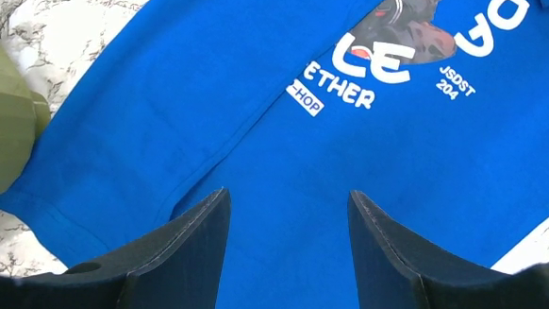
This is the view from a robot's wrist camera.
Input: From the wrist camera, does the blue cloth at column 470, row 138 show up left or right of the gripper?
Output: right
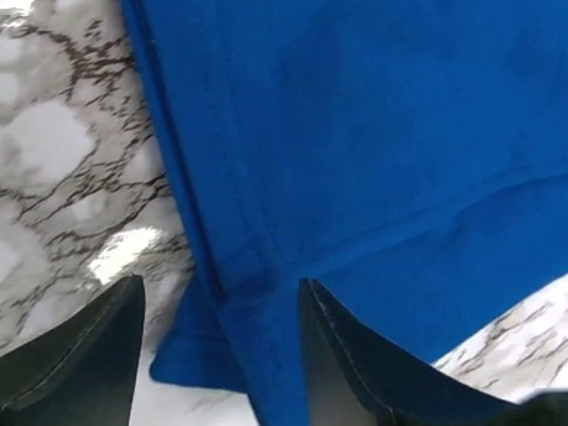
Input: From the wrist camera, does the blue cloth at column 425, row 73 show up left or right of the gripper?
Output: right
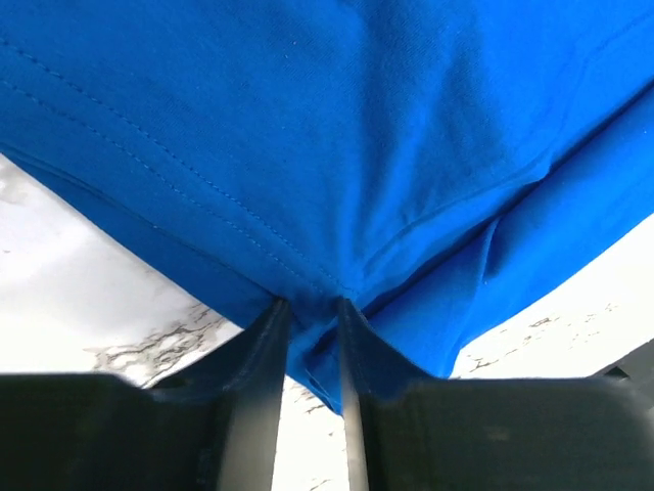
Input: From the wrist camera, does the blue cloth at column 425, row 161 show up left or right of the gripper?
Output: right
